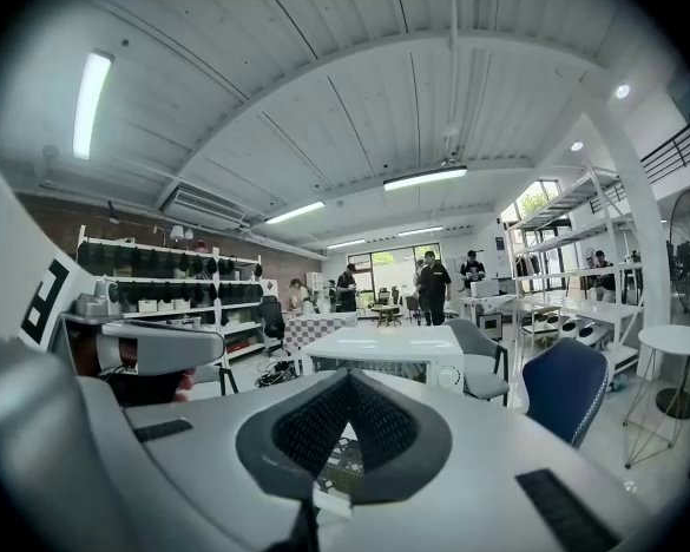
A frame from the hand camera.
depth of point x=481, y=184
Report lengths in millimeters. Approx. 2805 mm
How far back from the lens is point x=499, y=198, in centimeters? Approx. 325 cm
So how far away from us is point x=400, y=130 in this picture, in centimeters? Approx. 178 cm
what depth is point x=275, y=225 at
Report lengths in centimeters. Approx. 420 cm
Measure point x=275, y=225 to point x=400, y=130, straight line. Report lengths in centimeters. Approx. 344 cm
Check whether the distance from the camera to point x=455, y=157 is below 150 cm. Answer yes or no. No
